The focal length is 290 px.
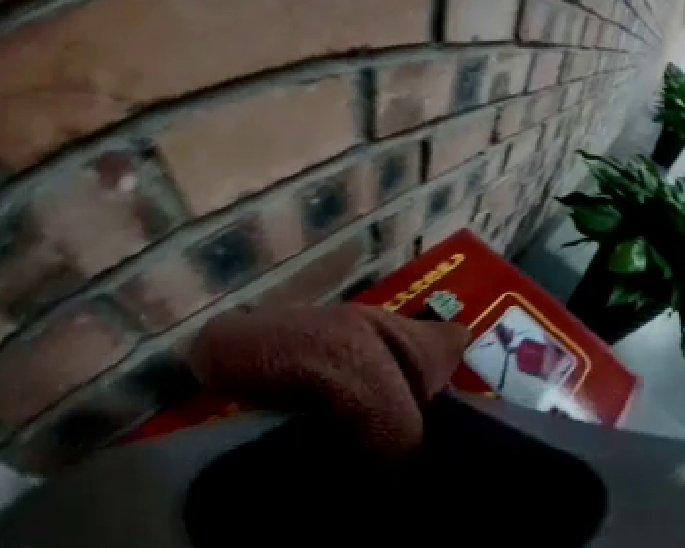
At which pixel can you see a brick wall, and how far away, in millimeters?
(256, 36), 104 millimeters

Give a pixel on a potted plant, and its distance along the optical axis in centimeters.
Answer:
[660,246], 38.4 centimeters

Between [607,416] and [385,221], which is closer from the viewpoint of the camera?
[607,416]

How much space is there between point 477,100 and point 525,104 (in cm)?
13.2

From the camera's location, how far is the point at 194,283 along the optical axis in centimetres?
16.8

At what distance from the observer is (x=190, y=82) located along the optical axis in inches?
4.02

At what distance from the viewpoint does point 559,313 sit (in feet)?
0.604

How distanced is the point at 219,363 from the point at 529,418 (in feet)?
0.293

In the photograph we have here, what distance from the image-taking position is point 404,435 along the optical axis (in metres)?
0.084

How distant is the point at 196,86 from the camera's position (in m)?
0.105

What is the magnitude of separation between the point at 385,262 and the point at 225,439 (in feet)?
0.806

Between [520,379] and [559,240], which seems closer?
[520,379]

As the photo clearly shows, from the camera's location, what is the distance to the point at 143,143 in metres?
0.107

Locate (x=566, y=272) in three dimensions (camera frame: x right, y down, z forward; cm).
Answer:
(83.7, 0.5, 91.4)

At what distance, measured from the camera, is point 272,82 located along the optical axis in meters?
0.123

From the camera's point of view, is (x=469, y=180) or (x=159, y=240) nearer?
(x=159, y=240)

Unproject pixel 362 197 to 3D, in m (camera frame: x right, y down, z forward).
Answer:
(0.014, -0.057, 0.213)

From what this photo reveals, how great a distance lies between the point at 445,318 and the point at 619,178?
1.911 ft

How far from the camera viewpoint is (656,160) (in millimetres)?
1441
